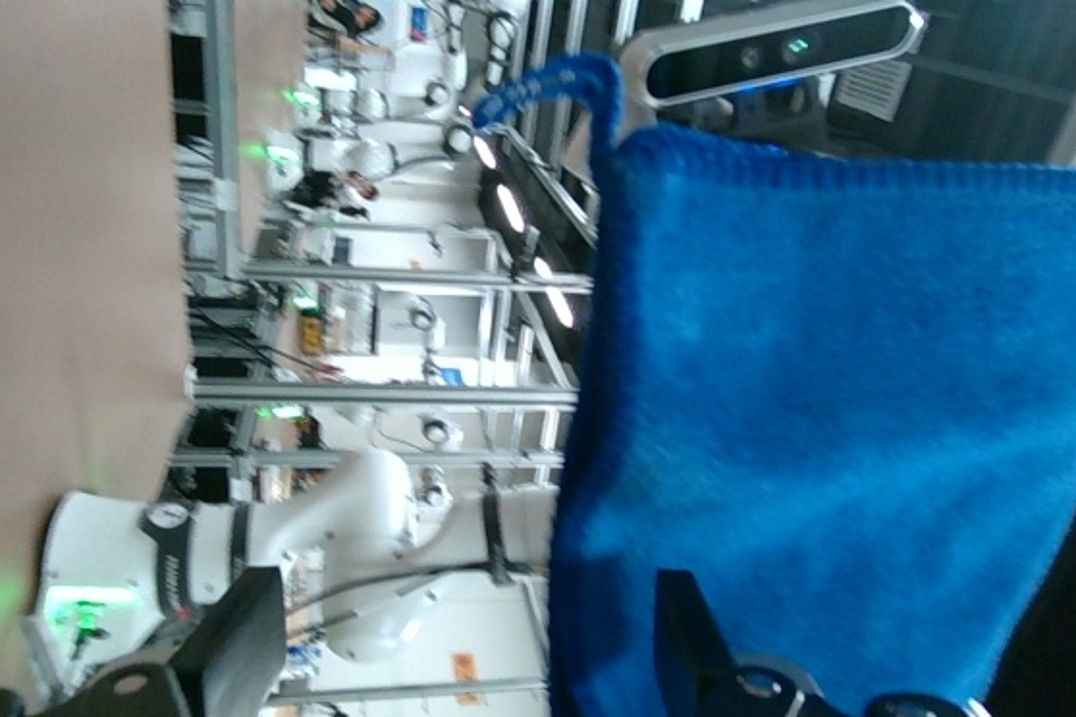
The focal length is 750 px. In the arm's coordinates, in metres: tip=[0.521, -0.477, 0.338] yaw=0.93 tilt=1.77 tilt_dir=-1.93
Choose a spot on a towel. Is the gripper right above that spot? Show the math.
Towel: at (820, 407)
Going straight down, the gripper lands at: (470, 622)
Offset right in the image ≈ 0.027 m
Offset up in the image ≈ -0.045 m, ignoring height (the point only appears above the landing spot because of the viewpoint)
Image right, in the arm's axes = (cos(yaw), sin(yaw)) = (cos(0.93), sin(0.93)) = (0.598, 0.802)
Image up, in the arm's axes = (-sin(yaw), cos(yaw)) = (-0.802, 0.598)
Move = offset right × image right + offset up × image up = 0.027 × (0.598, 0.802) + (-0.045) × (-0.802, 0.598) = (0.052, -0.005) m
Goal = tip + move = (0.521, -0.477) + (0.052, -0.005) = (0.573, -0.482) m
Distance to move = √(0.052² + (-0.005)²) = 0.052 m
Lined up (within 0.02 m)? 0.052 ≥ 0.02, so no
